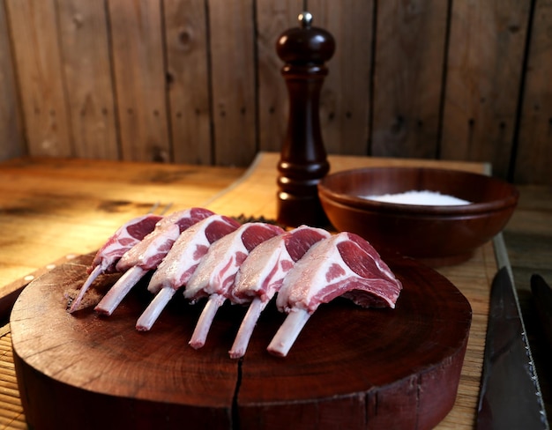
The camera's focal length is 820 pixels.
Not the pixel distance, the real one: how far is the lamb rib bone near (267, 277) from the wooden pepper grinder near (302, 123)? 32.1 cm.
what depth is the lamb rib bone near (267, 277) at 58.3 cm.
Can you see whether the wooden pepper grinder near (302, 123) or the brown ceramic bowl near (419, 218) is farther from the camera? The wooden pepper grinder.
